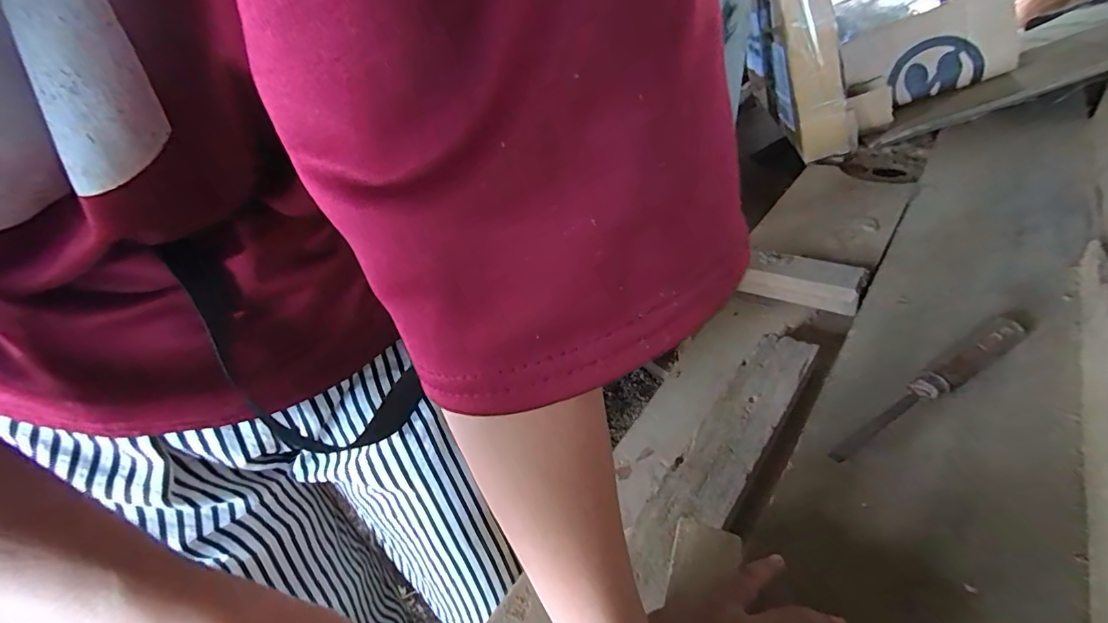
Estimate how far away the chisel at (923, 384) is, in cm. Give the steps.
Edges: (830, 458), (1026, 315)
True size ≈ 19.4 cm
Size in the image = √((1026 − 830)² + (458 − 315)²) = 243 px
Focal length ≈ 470 px
Distance from the camera = focal length × true size ÷ size in the image = 470 × 19.4 ÷ 243 = 37.5 cm
